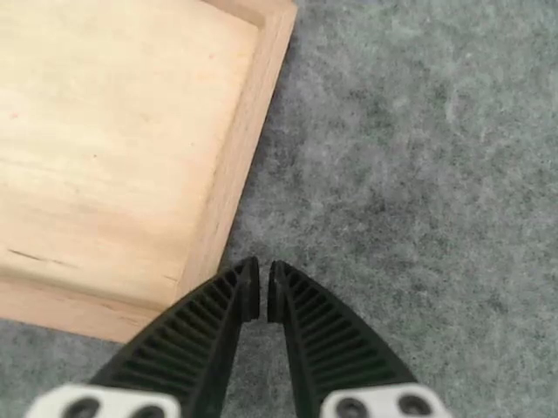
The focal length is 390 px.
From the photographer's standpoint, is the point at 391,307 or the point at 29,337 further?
the point at 391,307

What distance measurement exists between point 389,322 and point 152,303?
8.6 cm

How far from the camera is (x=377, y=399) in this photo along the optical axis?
0.072m

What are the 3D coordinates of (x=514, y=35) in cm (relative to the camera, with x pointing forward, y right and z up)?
(17.6, 10.1, 7.8)

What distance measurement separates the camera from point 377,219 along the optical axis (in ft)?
0.496

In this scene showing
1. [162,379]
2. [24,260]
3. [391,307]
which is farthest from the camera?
[391,307]

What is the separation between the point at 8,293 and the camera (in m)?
0.109

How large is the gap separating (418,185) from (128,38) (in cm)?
11.7

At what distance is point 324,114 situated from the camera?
15.0cm

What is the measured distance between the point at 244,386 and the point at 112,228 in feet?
0.222

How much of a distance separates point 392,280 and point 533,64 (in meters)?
0.119

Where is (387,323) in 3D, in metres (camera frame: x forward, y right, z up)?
(0.148, 0.037, -0.043)

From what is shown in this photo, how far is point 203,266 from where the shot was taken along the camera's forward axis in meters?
0.128

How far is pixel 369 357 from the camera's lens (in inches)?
3.39

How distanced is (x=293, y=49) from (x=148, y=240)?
88 mm

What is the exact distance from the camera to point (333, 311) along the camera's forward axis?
10.0 centimetres

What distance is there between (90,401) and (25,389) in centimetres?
6.9

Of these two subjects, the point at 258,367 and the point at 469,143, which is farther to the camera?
the point at 469,143

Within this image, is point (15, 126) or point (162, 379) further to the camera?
point (15, 126)

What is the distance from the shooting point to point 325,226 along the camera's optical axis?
0.477 ft

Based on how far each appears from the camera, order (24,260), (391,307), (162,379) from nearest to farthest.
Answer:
1. (162,379)
2. (24,260)
3. (391,307)

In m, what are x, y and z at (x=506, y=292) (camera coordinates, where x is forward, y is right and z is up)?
(0.163, 0.090, -0.034)

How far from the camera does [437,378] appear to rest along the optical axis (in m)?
0.152
